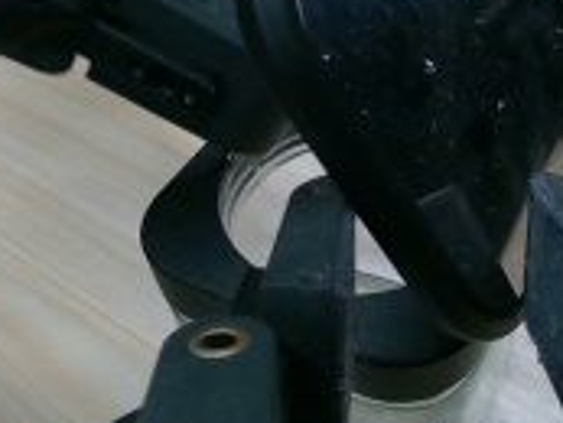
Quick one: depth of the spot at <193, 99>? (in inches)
Approximately 5.2 inches
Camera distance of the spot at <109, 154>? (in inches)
Approximately 11.4 inches
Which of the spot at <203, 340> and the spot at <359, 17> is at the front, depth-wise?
The spot at <203, 340>
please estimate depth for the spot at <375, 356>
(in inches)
Approximately 4.8 inches
